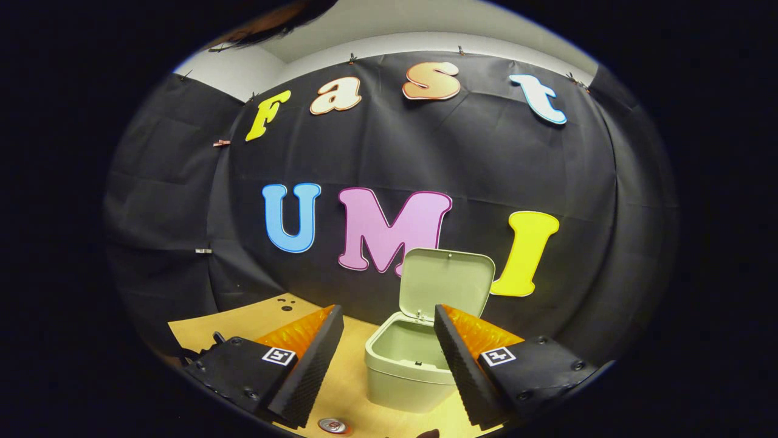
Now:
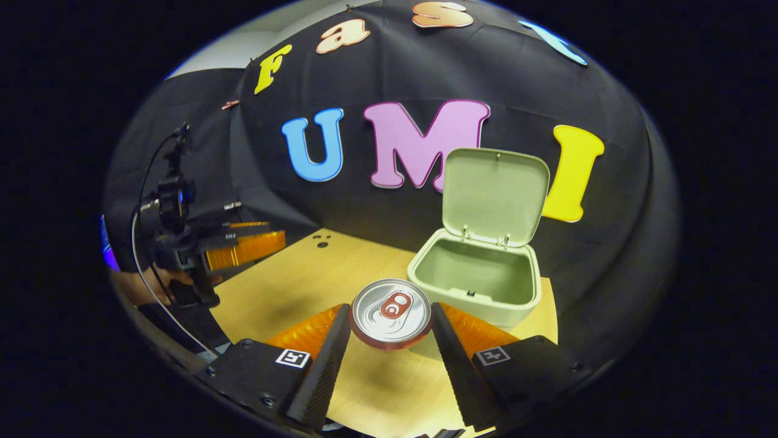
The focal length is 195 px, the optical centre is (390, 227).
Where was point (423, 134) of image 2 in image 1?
[389, 224]
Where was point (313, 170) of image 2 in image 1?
[285, 240]
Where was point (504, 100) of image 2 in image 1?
[466, 191]
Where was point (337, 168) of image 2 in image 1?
[308, 244]
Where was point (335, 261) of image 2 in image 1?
hidden
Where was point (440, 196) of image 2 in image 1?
[399, 282]
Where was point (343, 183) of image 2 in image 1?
[312, 258]
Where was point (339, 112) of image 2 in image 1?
[317, 188]
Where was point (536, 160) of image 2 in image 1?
[483, 257]
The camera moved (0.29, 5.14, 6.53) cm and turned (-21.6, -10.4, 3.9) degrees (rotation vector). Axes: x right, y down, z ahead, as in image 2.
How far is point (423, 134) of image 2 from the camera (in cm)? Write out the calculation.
Match in image 1: (389, 224)
Lens distortion: too large to triangulate
Depth ≈ 45.4 cm
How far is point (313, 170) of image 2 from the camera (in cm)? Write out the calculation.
Match in image 1: (285, 240)
Lens distortion: too large to triangulate
Depth ≈ 67.9 cm
